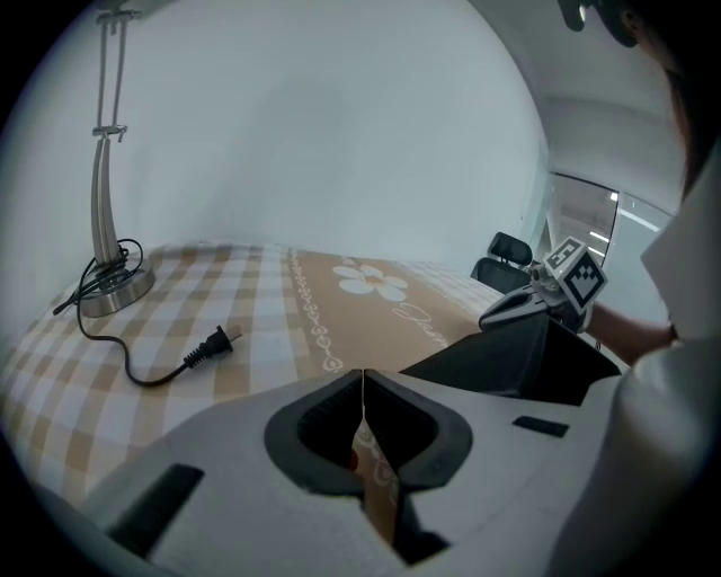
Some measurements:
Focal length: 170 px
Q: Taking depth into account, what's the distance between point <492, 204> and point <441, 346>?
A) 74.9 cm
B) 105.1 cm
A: B)
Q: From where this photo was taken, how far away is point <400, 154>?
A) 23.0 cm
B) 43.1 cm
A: B)
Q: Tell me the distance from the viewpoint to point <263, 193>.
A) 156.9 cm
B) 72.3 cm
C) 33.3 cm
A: C)
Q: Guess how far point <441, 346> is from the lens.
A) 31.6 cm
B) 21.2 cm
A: B)
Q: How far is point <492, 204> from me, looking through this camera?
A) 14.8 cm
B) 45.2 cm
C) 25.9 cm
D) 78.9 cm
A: D)
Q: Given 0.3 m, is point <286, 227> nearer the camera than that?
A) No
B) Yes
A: A)
